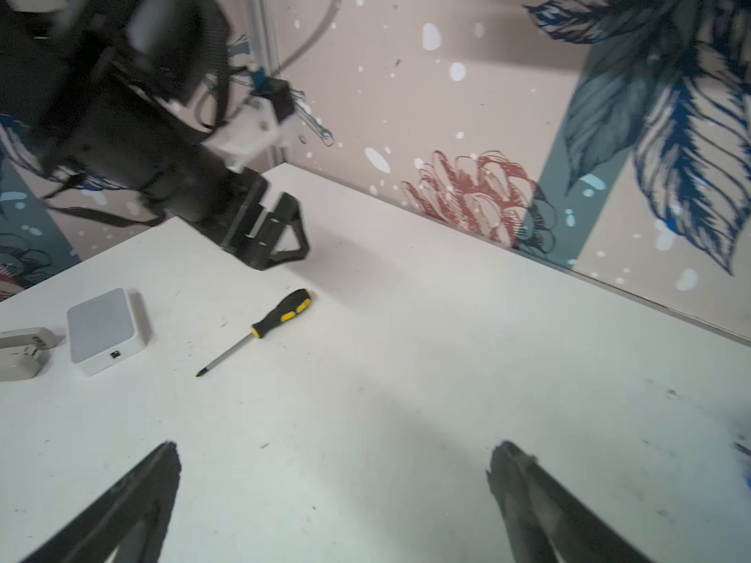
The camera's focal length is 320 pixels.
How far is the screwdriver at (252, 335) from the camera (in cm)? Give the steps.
Actual size ≈ 15.6 cm
Opposite edges: (197, 377), (308, 293)
Apparent size = √((308 - 197)² + (377 - 293)²) = 139 px
Depth = focal length · actual size / apparent size = 320 · 15.6 / 139 = 35.9 cm
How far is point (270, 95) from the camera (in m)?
0.274
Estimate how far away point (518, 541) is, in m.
0.082
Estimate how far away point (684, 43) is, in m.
0.318
